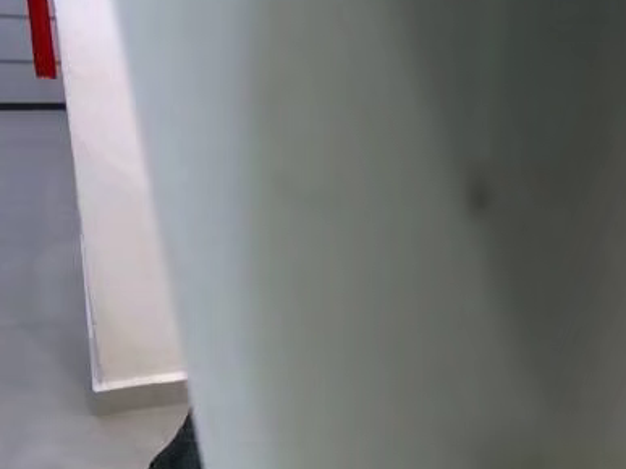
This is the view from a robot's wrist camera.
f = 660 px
Along the viewing direction, how far away is the leg @ 474,301?
4.7 cm.
Along the viewing direction, how far away is the spot at 364,405?
5.1 cm.
Along the viewing direction, how far away is the spot at 450,207?
4.6 cm.
Along the viewing direction, how far away is the spot at 275,413?
5.6 cm.
Along the viewing direction, how far away is the spot at 196,126?
5.4 cm.
Along the viewing direction, how far away is the spot at 251,427?
5.9 cm.
